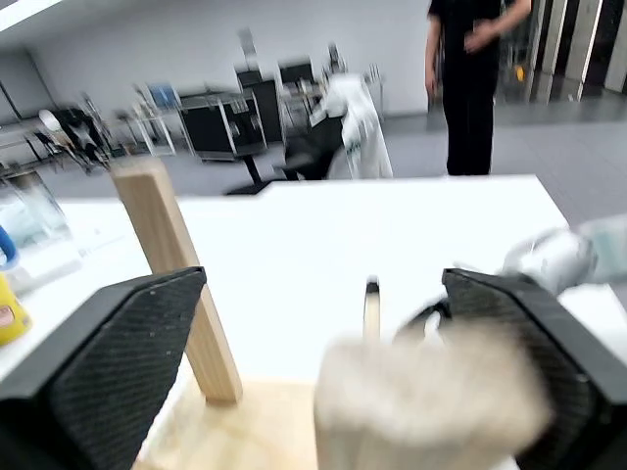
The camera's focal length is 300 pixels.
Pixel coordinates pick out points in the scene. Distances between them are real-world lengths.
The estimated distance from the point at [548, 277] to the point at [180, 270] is 29.6 centimetres.
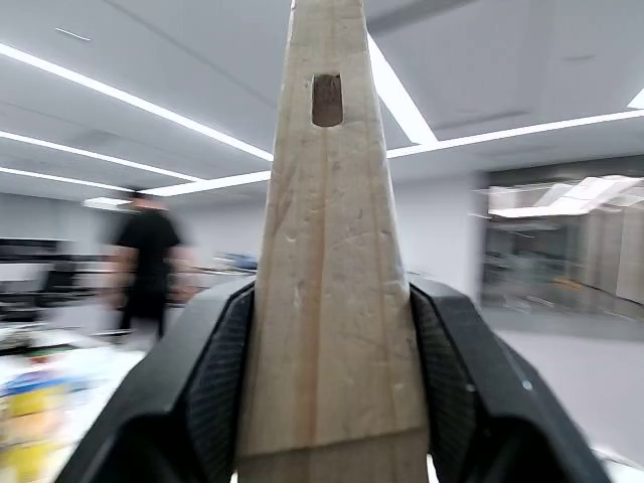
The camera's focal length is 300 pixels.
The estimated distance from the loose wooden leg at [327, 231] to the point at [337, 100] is 5.9 centimetres.
